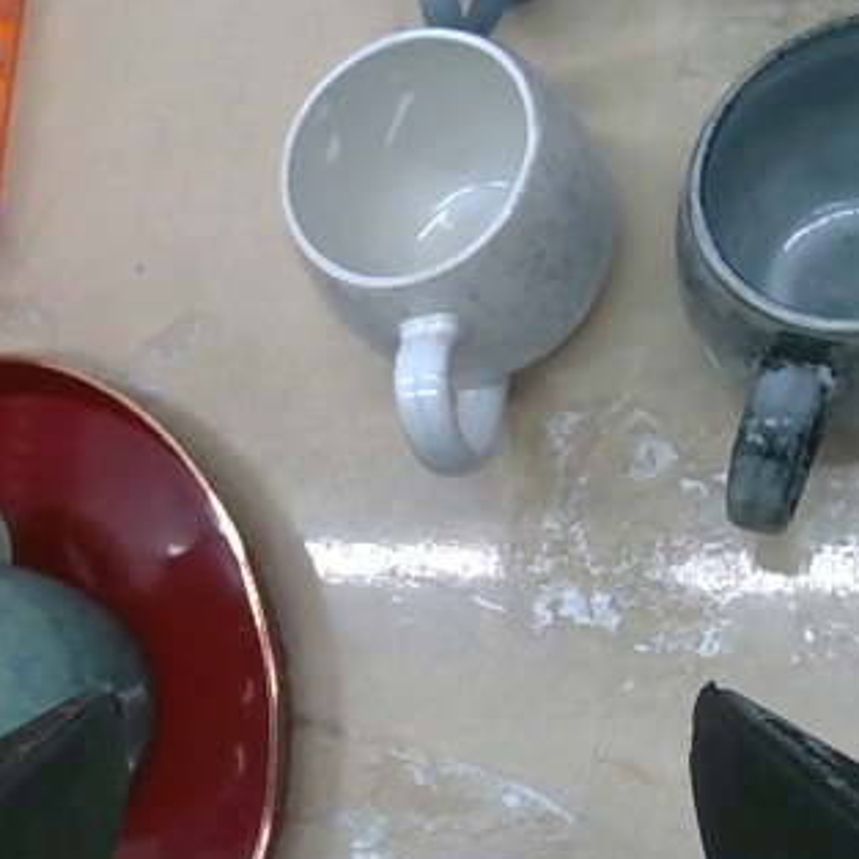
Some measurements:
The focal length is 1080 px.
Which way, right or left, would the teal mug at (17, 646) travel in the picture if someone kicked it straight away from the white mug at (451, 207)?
left

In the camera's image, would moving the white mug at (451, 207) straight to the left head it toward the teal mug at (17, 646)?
yes

